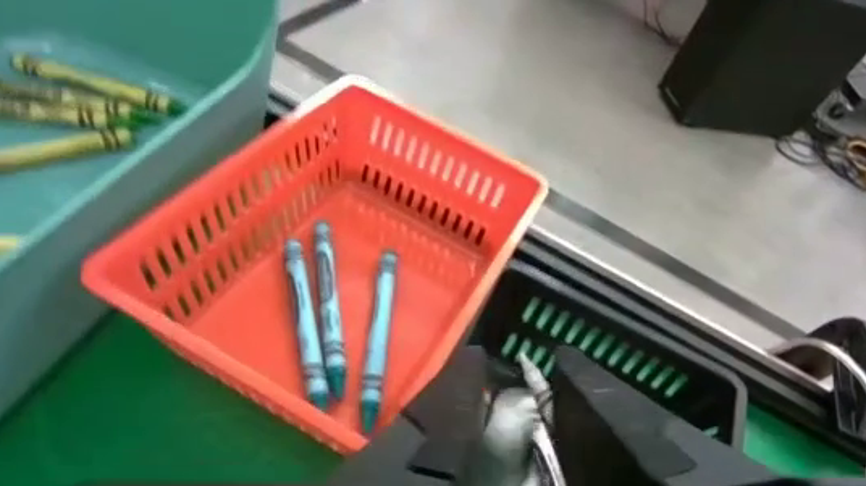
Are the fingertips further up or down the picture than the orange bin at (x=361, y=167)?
Down.
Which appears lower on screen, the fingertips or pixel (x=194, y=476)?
Pixel (x=194, y=476).
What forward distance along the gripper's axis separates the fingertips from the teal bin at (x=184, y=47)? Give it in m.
0.202m.
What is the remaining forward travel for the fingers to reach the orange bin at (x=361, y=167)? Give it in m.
0.186m.
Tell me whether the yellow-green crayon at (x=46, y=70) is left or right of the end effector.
Left.
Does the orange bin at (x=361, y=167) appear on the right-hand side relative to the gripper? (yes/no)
No.
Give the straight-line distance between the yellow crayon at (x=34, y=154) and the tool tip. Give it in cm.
26.2cm.
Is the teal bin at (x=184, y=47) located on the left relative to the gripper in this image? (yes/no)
Yes.
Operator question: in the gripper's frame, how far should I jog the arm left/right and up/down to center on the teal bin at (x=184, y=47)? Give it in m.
Left 0.164m; up 0.076m.
